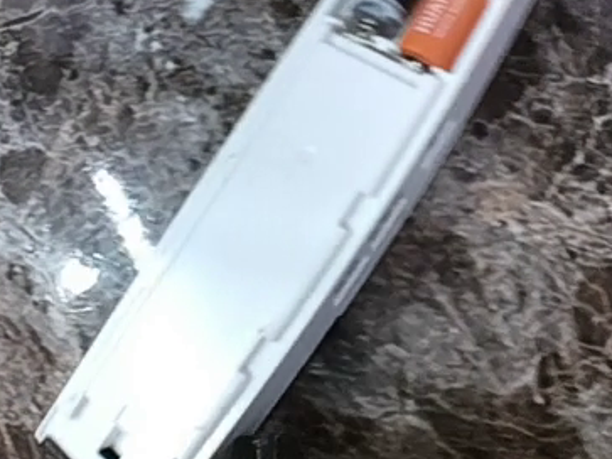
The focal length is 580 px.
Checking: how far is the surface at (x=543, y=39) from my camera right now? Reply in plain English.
Estimated at 10.5 cm.

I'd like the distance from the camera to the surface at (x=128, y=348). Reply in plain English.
9.6 cm.

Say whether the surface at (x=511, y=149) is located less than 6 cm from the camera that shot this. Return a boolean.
false

